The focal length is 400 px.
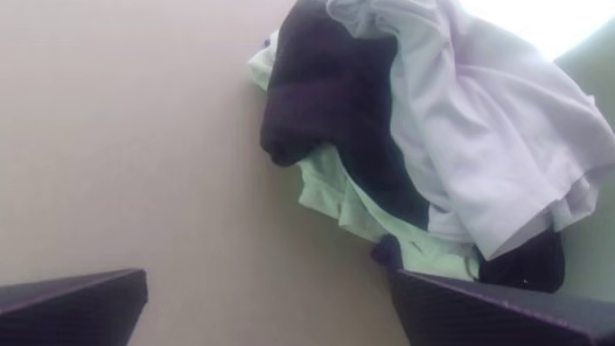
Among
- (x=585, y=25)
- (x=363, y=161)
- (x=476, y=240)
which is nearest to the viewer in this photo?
(x=476, y=240)

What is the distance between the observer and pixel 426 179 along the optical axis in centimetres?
26.7

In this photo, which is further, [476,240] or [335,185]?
[335,185]

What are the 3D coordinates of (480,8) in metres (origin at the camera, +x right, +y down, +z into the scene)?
(0.310, -0.289, 0.620)

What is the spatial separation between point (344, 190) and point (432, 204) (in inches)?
3.79

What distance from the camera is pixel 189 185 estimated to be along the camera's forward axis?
32.8cm

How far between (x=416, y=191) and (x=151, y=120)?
0.230 meters

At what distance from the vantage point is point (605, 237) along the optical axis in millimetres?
608

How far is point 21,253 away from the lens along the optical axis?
253mm

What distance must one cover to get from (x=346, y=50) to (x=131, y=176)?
204 millimetres

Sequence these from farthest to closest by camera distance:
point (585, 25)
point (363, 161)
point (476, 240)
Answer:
point (585, 25), point (363, 161), point (476, 240)

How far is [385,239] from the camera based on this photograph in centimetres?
35.7

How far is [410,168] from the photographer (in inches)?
10.95

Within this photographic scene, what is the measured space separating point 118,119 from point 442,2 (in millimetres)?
288

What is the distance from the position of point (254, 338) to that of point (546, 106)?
30.1cm

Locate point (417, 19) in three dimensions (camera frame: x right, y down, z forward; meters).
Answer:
(0.079, -0.108, 0.261)

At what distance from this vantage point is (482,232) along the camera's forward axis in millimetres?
228

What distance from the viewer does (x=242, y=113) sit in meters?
0.371

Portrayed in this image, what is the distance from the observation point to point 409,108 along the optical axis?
0.911 ft

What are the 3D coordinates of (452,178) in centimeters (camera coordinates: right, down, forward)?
(9.3, 0.4, 24.6)

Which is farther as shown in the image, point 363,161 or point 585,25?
point 585,25

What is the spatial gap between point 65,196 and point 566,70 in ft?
2.753
